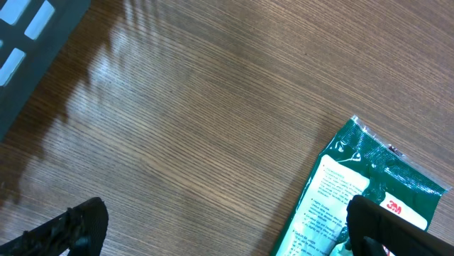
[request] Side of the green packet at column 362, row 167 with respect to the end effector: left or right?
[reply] I'd say right.
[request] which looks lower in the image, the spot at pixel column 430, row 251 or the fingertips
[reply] The spot at pixel column 430, row 251 is lower in the image.
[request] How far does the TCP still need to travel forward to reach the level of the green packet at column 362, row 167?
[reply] About 11.8 centimeters.
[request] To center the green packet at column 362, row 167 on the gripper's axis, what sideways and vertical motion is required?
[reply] Move the gripper 13.4 centimeters to the right and 6.3 centimeters down.
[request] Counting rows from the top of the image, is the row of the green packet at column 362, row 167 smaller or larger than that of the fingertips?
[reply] The row number is smaller for the green packet at column 362, row 167.
